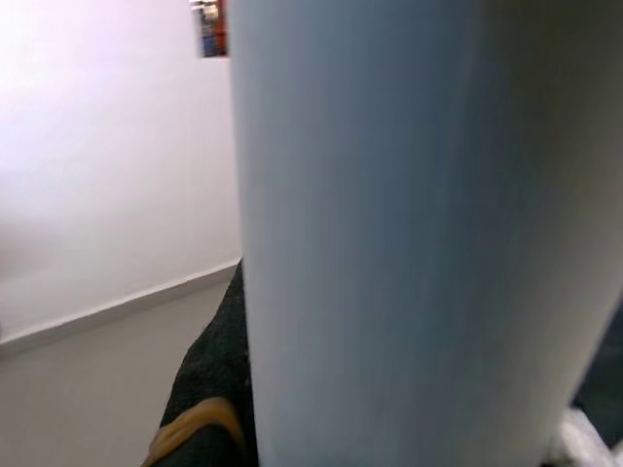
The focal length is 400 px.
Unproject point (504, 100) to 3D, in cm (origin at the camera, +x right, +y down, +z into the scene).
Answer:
(1.9, -1.3, 4.0)

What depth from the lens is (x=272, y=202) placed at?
0.050m

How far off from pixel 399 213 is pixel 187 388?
4.5 centimetres

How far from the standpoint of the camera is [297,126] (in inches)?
1.77

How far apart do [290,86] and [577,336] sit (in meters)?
0.049

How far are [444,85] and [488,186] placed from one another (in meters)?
0.012

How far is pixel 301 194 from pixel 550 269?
3.0 centimetres

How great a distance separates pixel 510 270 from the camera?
45 millimetres

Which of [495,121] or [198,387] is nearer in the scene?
[495,121]

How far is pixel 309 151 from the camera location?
4.5 cm

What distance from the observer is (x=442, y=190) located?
0.139 feet

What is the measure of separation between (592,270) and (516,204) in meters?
0.015

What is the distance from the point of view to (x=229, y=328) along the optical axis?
7.1cm

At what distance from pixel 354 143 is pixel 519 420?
45mm

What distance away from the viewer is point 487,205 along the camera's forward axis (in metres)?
0.043

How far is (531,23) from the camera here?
0.038 m

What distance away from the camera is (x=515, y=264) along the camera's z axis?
45 mm

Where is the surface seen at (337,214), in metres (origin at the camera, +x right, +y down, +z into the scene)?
(0.003, -0.002, 0.046)

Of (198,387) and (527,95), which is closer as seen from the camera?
(527,95)

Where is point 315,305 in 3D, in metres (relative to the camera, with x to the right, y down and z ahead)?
(0.000, 0.010, 0.051)
